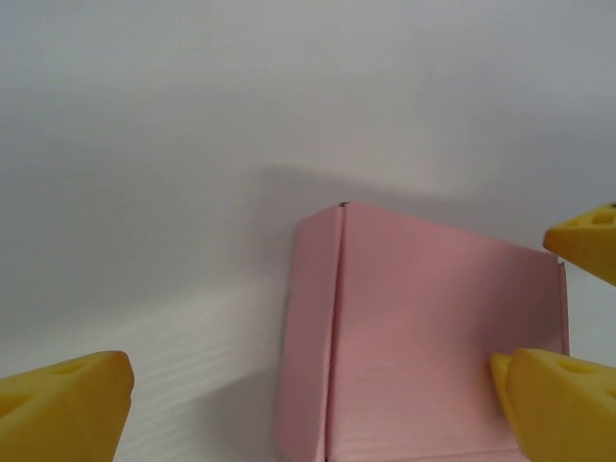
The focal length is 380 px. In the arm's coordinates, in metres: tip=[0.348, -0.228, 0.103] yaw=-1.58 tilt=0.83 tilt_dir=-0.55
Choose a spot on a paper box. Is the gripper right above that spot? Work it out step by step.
Paper box: pixel (402, 302)
Going straight down, the gripper lands at: (219, 347)
Error right in the image ≈ 0.053 m
Error up in the image ≈ 0.018 m
Image right, in the arm's axes = (cos(yaw), sin(yaw)) = (cos(-1.58), sin(-1.58)) = (-0.009, -1.000)
Image up, in the arm's axes = (-sin(yaw), cos(yaw)) = (1.000, -0.009)
Move = error right × image right + error up × image up = 0.053 × (-0.009, -1.000) + 0.018 × (1.000, -0.009) = (0.018, -0.053) m
Goal = tip + move = (0.348, -0.228) + (0.018, -0.053) = (0.366, -0.281) m
Distance to move = √(0.018² + (-0.053)²) = 0.056 m
Lined up (within 0.02 m)? 0.056 ≥ 0.02, so no
